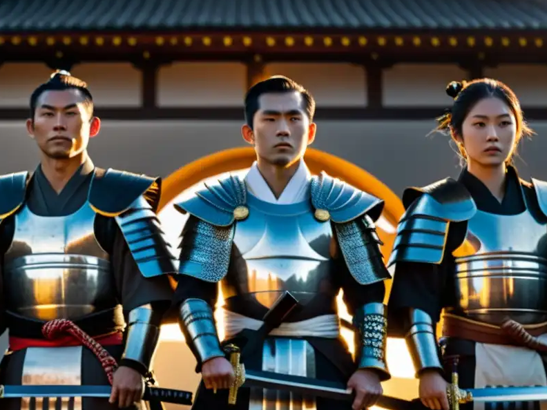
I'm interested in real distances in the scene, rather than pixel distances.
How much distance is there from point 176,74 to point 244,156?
101 cm

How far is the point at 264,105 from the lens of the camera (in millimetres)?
3480

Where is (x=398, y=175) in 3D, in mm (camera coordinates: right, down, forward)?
(1069, -252, 8052)

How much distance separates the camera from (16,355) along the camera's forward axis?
3404 mm

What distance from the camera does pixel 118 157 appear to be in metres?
8.06

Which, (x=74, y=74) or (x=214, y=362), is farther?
(x=74, y=74)

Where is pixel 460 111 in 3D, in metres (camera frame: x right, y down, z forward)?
(0.72, -0.36, 3.63)

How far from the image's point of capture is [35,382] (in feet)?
10.9

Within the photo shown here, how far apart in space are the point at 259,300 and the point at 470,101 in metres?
1.11

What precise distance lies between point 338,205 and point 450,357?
2.27 ft

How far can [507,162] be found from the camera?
146 inches

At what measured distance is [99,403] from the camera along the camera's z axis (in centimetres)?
331

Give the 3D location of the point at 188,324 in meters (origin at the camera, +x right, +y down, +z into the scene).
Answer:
(-0.30, 0.42, 3.31)

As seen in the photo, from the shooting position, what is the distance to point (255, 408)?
3.30m

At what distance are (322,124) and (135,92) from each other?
1644 mm

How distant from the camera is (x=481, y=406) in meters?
3.40

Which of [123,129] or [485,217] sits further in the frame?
[123,129]

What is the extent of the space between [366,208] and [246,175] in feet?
1.56

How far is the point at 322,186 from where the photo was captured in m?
3.58

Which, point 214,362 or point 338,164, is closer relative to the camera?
point 214,362

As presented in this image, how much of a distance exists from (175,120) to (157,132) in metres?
0.18
